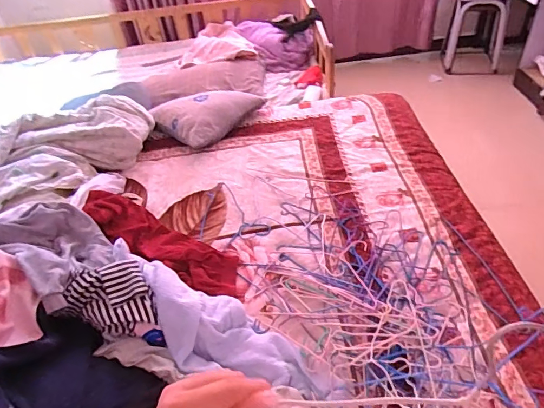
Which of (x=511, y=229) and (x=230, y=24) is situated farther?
(x=230, y=24)

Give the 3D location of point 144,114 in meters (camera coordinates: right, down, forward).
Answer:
(-0.518, -0.363, 1.733)

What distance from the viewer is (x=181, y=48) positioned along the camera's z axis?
2.603 meters

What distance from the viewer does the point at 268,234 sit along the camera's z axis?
54.82 inches

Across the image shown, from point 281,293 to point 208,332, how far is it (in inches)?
10.16

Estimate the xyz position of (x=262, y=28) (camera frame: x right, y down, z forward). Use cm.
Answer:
(-5.7, -102.9, 249.0)

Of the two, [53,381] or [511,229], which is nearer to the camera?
[53,381]

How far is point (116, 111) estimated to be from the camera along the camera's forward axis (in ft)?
5.495

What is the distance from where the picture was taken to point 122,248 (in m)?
1.215

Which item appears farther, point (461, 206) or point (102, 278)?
point (461, 206)

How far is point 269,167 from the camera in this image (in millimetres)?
1639

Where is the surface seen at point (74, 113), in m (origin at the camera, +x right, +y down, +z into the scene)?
(-0.782, -0.358, 1.691)

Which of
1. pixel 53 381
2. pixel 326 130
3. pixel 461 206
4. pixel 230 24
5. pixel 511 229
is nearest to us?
pixel 53 381

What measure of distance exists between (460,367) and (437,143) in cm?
165.2

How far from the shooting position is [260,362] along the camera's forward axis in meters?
1.021

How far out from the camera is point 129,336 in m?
1.048

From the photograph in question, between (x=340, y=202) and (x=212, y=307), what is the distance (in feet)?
1.969

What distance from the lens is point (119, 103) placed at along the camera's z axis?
1.736m

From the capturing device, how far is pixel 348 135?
1749 mm

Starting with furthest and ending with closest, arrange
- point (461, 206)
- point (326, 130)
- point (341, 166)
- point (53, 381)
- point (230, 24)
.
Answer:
point (230, 24) > point (326, 130) > point (341, 166) > point (461, 206) > point (53, 381)

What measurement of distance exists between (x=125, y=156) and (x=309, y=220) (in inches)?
30.43

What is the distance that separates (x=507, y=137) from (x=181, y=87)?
1790 millimetres

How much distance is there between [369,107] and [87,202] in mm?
1212
